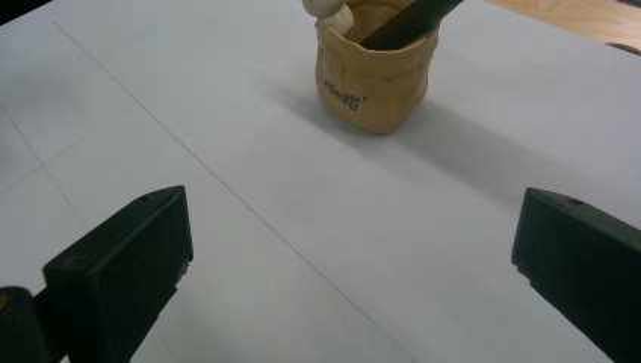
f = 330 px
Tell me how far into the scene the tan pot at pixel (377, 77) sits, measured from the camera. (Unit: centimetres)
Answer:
20.2 cm
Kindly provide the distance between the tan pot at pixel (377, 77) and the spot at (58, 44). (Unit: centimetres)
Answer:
37.5 cm
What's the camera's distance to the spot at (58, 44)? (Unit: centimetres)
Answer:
36.3 cm
